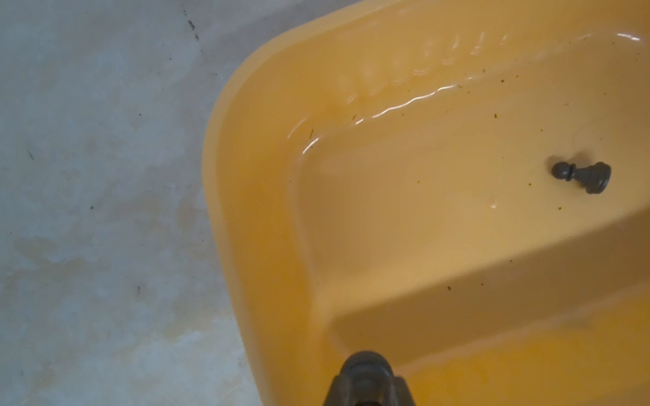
[request] When you look at this picture and think about how far things are from the camera, which would you say is nearer, pixel x=64, y=338 or pixel x=607, y=207?
[reply] Pretty sure it's pixel x=607, y=207.
[request] What distance is the storage box at x=385, y=89 from the camera at (cm)?
[reply] It's roughly 15.4 cm from the lens.
[request] Which is further into the scene, pixel x=542, y=312 or pixel x=129, y=363?
[reply] That's pixel x=129, y=363.
[request] When you look at this photo, can you tell me which of the two, pixel x=90, y=371 or pixel x=506, y=106, is positioned farther away from the camera that took it?
[reply] Pixel x=90, y=371.
[request] Please compute the straight-line distance between pixel x=506, y=106 and the storage box at x=385, y=89. [cm]
[reply] Close to 6.7 cm.
[request] Depth reading at pixel x=81, y=201 (cm)?
[reply] Looks like 20.2 cm.
